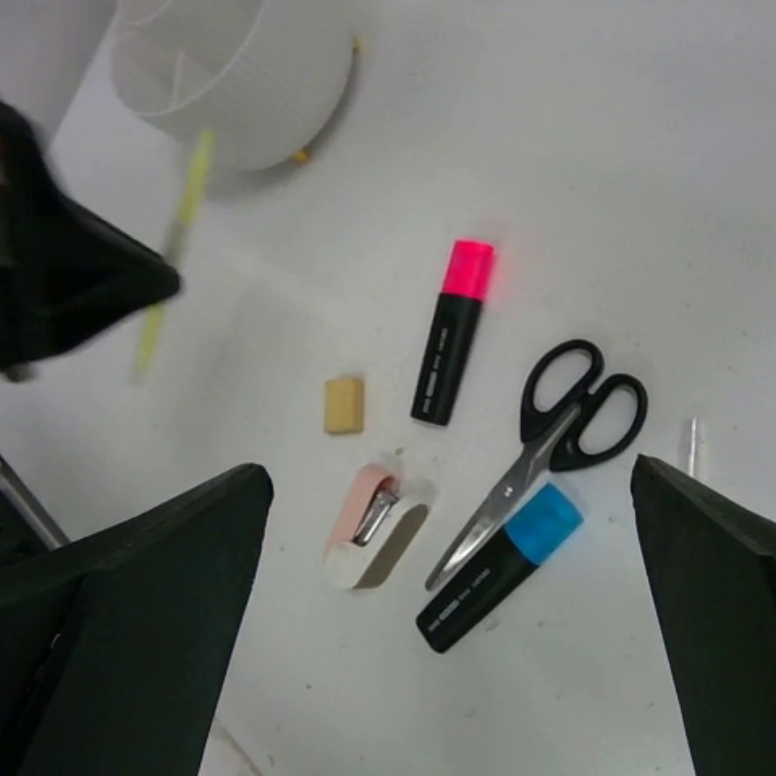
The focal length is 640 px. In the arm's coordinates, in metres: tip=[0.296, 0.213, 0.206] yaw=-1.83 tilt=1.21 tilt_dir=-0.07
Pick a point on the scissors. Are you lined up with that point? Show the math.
Scissors: at (550, 432)
Going straight down, the gripper lands at: (632, 528)
Error right in the image ≈ -0.036 m
Error up in the image ≈ 0.049 m
Image right, in the arm's axes = (cos(yaw), sin(yaw)) = (cos(-1.83), sin(-1.83)) = (-0.256, -0.967)
Image up, in the arm's axes = (-sin(yaw), cos(yaw)) = (0.967, -0.256)
Move = error right * image right + error up * image up = -0.036 * (-0.256, -0.967) + 0.049 * (0.967, -0.256) = (0.057, 0.022) m
New position = tip + move = (0.296, 0.213) + (0.057, 0.022) = (0.353, 0.235) m
Length of the move = sqrt(0.057^2 + 0.022^2) = 0.061 m
Lined up (within 0.02 m)? 0.061 >= 0.02, so no
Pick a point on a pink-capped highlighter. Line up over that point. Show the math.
Pink-capped highlighter: at (459, 306)
Going straight down, the gripper lands at: (632, 528)
Error right in the image ≈ -0.080 m
Error up in the image ≈ 0.124 m
Image right, in the arm's axes = (cos(yaw), sin(yaw)) = (cos(-1.83), sin(-1.83)) = (-0.256, -0.967)
Image up, in the arm's axes = (-sin(yaw), cos(yaw)) = (0.967, -0.256)
Move = error right * image right + error up * image up = -0.080 * (-0.256, -0.967) + 0.124 * (0.967, -0.256) = (0.140, 0.046) m
New position = tip + move = (0.296, 0.213) + (0.140, 0.046) = (0.436, 0.259) m
Length of the move = sqrt(0.140^2 + 0.046^2) = 0.147 m
Already lined up (within 0.02 m)? 0.147 >= 0.02, so no
